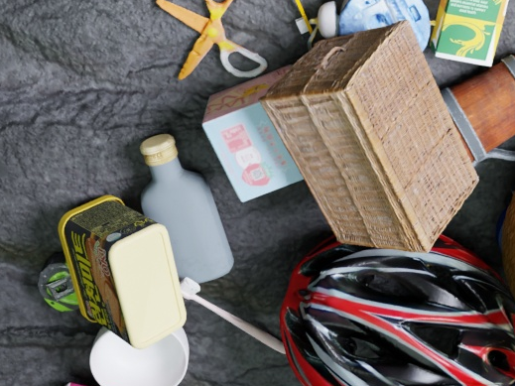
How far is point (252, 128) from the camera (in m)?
0.869
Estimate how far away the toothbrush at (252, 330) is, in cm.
100.0
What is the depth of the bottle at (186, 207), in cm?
95.1
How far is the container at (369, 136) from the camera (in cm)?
85.1
